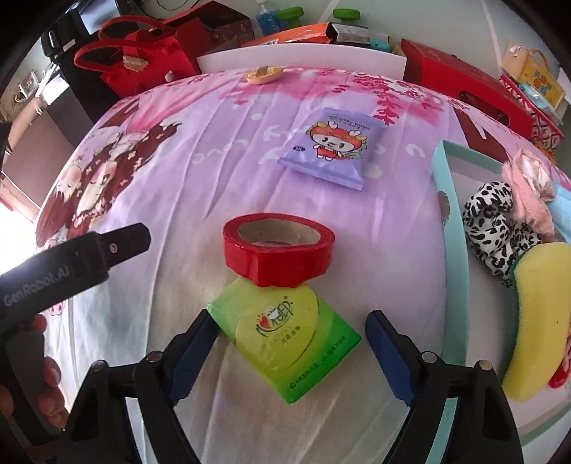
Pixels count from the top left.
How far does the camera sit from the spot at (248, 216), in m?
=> 0.127
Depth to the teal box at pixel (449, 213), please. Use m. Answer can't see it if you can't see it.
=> 0.117
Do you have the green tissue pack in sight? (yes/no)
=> Yes
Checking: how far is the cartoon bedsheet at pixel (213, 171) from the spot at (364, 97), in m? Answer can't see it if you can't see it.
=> 0.200
